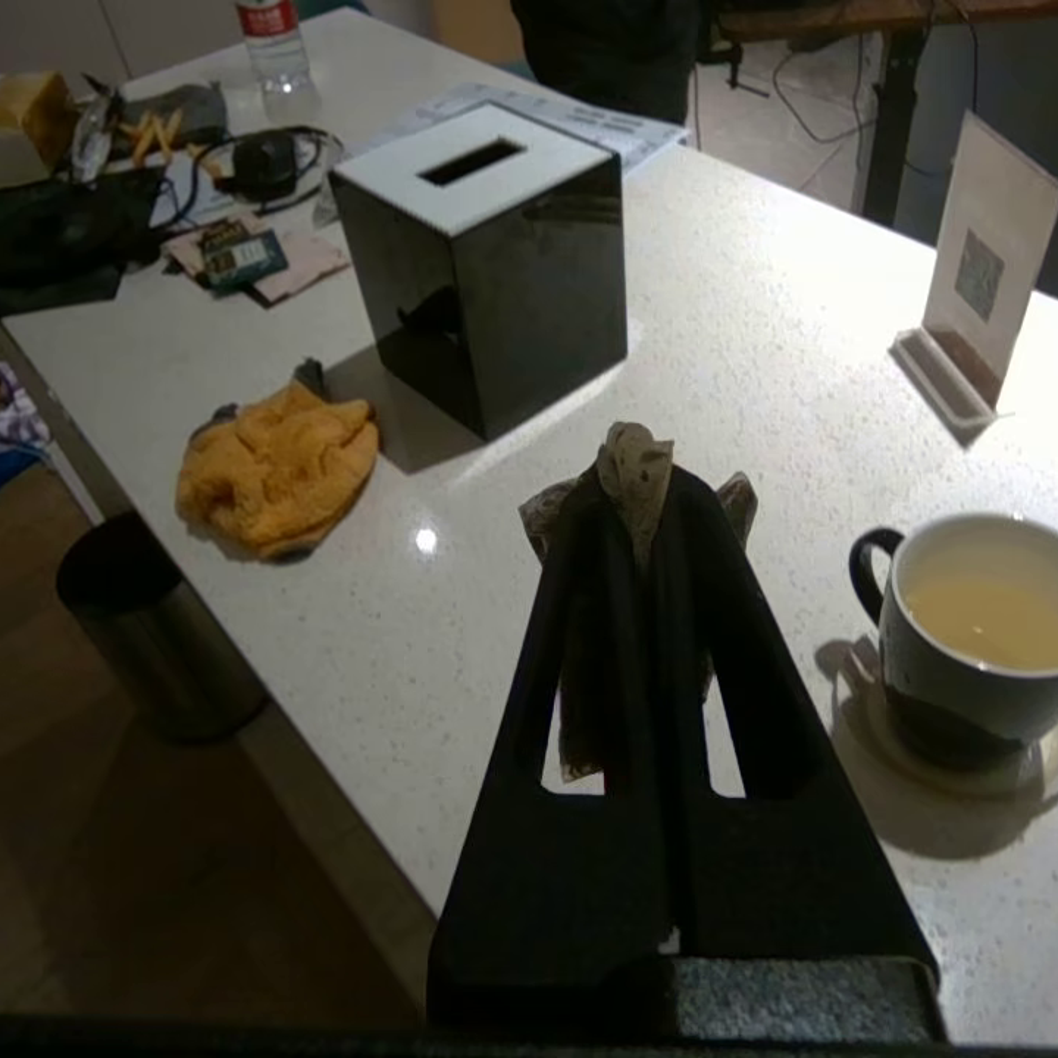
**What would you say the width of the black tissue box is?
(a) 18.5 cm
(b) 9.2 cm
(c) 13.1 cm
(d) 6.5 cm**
(a)

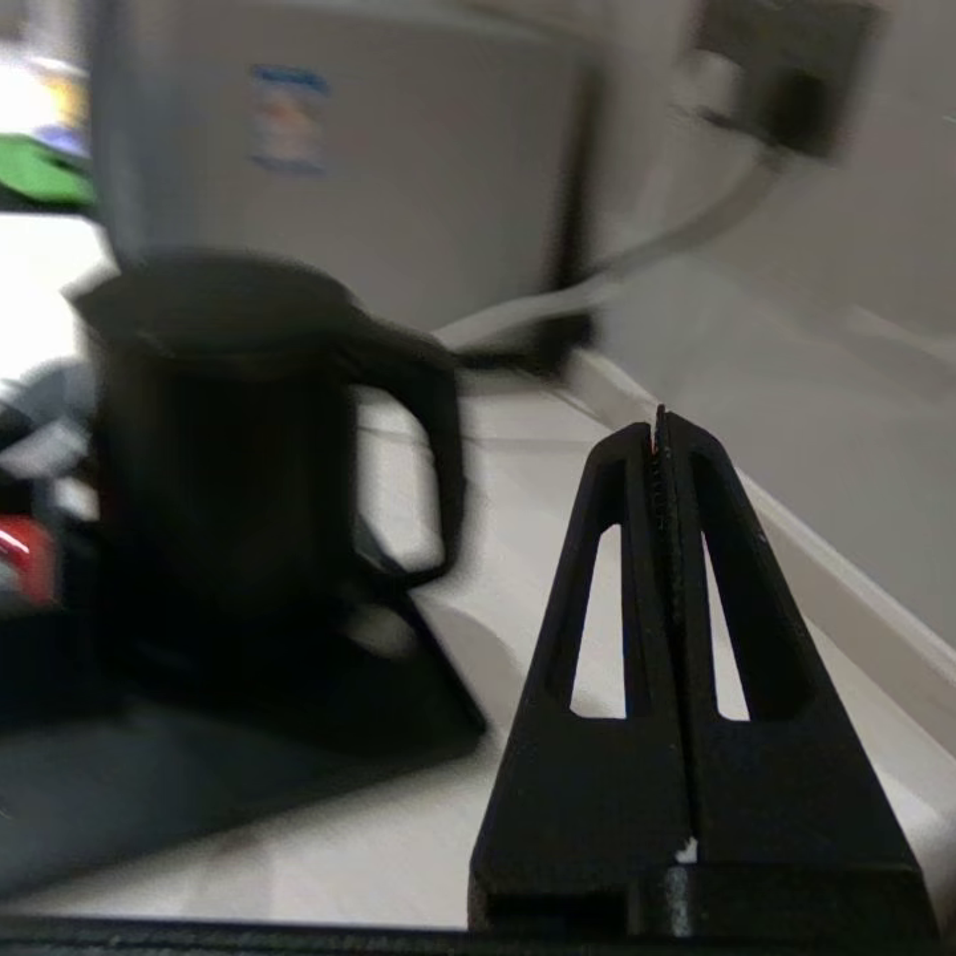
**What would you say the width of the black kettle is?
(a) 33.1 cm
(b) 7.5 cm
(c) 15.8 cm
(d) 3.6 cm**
(c)

